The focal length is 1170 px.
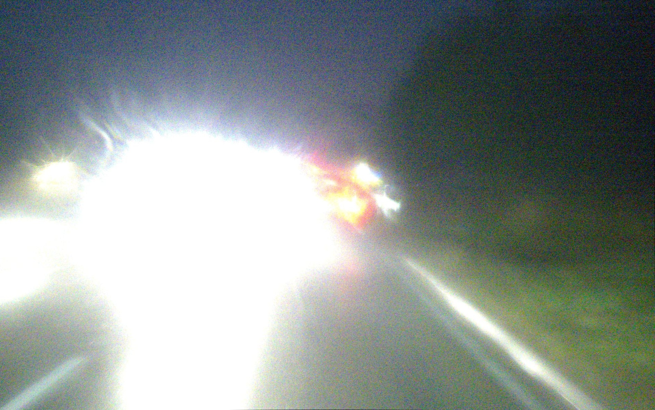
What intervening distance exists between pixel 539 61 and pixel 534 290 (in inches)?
671

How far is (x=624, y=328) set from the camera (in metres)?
9.75

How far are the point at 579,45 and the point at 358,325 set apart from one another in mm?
19074

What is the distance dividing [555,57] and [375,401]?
73.2ft

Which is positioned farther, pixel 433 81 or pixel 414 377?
pixel 433 81

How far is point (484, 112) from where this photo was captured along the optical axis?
29.7 metres

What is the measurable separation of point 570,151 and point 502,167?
3.50m

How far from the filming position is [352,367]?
9380 mm

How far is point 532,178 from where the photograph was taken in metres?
30.4

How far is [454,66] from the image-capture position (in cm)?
3144

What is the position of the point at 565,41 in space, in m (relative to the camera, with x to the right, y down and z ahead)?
(6.03, -3.97, 29.40)

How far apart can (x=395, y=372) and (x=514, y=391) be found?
1.03 meters

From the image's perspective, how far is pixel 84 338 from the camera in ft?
36.3

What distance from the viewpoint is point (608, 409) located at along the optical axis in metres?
7.35

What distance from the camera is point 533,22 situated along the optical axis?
29.3 m

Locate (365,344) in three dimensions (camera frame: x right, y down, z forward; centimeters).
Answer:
(37, 131, 1073)

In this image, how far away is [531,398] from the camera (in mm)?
8321

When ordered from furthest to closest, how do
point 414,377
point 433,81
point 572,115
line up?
point 433,81 → point 572,115 → point 414,377

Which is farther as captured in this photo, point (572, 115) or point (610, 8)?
point (572, 115)

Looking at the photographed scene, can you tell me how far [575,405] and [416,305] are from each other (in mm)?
5859

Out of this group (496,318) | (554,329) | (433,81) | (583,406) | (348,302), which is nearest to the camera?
(583,406)

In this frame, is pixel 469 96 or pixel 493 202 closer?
pixel 469 96

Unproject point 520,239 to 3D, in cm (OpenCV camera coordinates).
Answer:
(403, 79, 2414)
